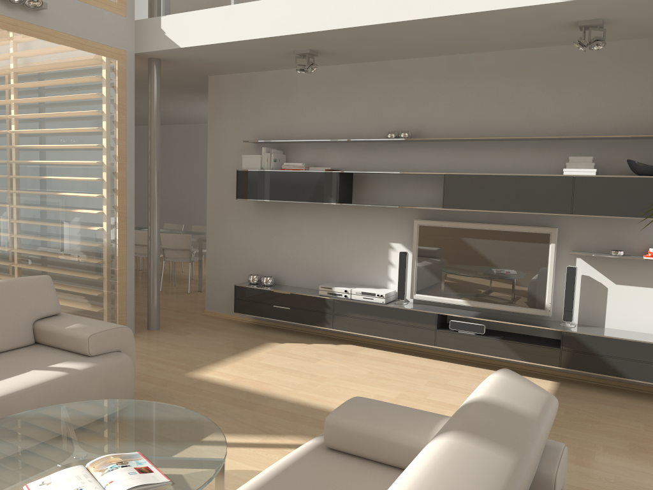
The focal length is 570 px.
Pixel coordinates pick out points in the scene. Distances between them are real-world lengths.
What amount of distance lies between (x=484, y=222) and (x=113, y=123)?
346 centimetres

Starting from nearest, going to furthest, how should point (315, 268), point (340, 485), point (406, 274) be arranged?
1. point (340, 485)
2. point (406, 274)
3. point (315, 268)

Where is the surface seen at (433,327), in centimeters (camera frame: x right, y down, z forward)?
(93, 72, 492)

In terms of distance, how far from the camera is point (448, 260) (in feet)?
16.5

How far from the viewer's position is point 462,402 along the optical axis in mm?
4066

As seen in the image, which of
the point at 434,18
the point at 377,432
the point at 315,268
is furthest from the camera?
the point at 315,268

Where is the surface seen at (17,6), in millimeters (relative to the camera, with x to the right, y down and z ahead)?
(-2359, -1819, 4318)

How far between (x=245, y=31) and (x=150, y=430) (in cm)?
337

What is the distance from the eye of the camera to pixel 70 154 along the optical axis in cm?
481

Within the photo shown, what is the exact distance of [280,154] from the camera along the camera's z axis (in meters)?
5.82

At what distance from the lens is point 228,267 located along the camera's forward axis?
20.9ft

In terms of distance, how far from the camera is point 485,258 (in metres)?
4.87

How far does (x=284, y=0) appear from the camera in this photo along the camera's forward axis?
14.7ft

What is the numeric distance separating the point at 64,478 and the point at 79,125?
356 cm

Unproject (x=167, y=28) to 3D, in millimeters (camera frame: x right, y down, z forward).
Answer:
(-1436, -1954, 5105)

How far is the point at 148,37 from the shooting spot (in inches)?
206

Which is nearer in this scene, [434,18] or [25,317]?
[25,317]

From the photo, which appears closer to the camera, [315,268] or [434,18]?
[434,18]

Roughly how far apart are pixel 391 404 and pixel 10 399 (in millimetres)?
1927

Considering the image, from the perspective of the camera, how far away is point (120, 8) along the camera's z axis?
5.14 meters

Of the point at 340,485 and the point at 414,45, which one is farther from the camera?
the point at 414,45

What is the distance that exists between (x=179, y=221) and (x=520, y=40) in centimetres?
870

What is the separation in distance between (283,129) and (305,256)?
1.34 metres
